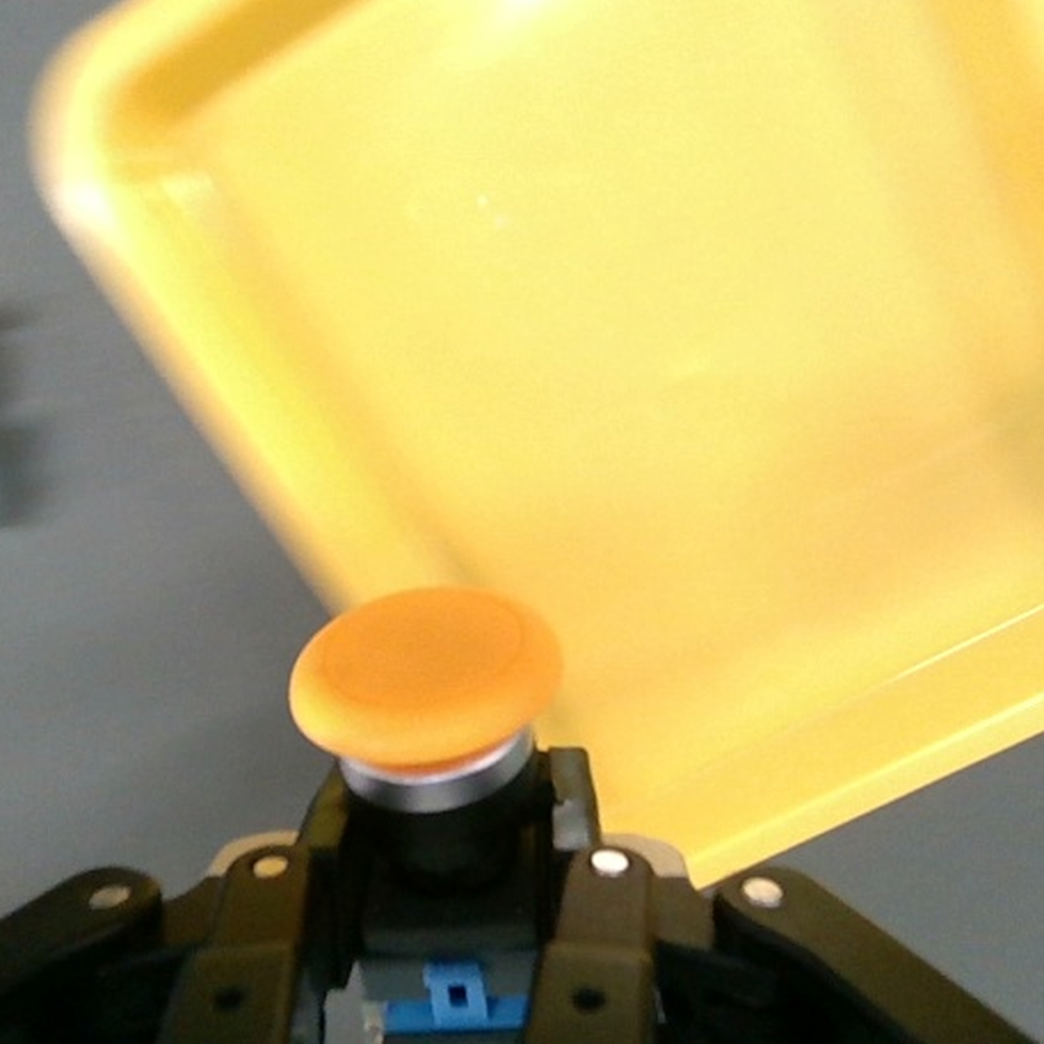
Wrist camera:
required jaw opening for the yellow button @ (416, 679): 4 centimeters
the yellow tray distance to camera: 28 centimeters
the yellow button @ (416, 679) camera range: 12 centimeters
